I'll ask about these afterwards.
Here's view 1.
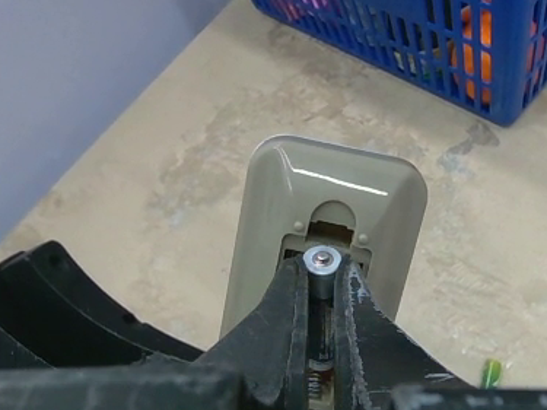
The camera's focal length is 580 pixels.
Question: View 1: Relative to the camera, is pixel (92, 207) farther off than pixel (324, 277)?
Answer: yes

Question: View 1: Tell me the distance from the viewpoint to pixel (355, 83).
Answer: roughly 21.5 inches

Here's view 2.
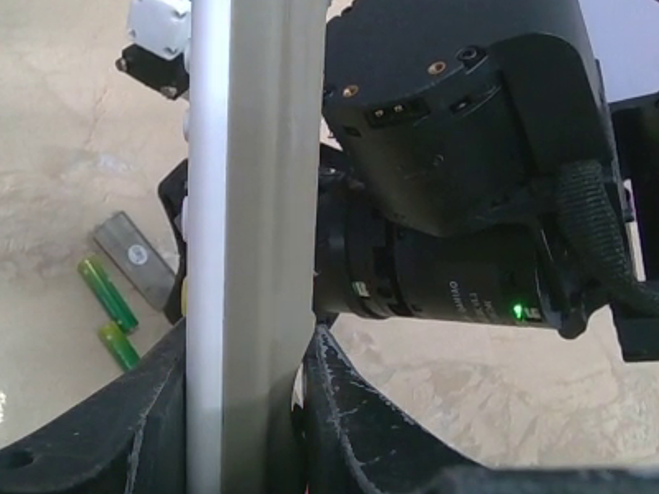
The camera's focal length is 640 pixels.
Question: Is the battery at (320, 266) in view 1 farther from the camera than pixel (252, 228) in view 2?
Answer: yes

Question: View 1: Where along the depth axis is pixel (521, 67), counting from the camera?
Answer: roughly 15.6 inches

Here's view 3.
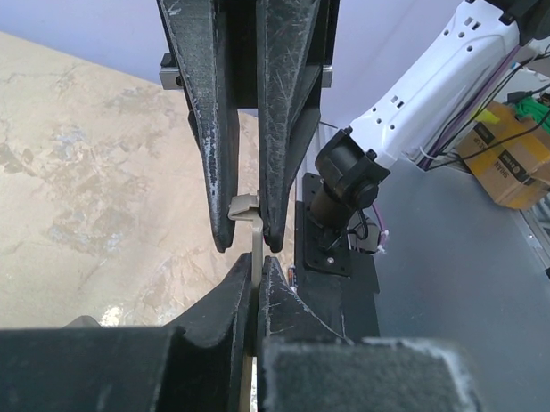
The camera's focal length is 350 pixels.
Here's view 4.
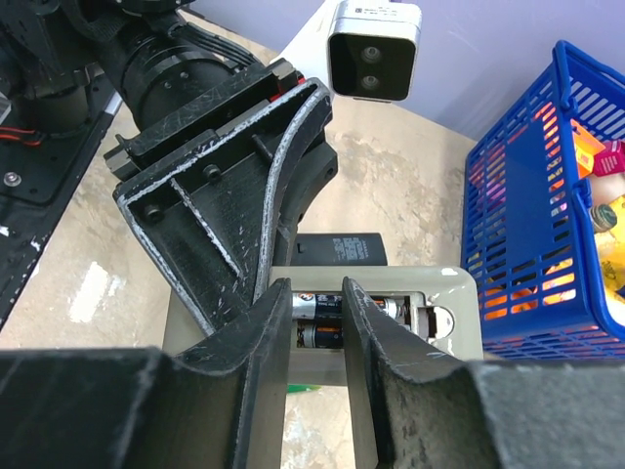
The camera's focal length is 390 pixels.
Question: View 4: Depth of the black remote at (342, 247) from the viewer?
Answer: roughly 18.0 inches

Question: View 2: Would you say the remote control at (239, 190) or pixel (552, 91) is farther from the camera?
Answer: pixel (552, 91)

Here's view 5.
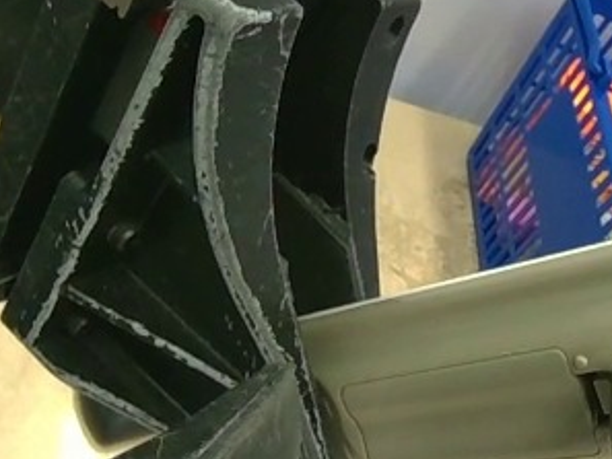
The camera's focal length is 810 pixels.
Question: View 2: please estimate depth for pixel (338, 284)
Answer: roughly 9.3 inches

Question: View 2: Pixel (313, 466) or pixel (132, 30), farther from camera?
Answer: pixel (132, 30)

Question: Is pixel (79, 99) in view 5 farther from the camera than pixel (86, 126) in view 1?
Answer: no

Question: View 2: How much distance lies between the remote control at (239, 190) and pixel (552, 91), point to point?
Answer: roughly 3.6 inches

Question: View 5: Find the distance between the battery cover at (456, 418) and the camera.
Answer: roughly 6.4 inches

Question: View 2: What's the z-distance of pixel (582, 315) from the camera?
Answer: roughly 8.0 inches

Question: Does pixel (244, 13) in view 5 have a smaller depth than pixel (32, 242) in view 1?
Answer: yes

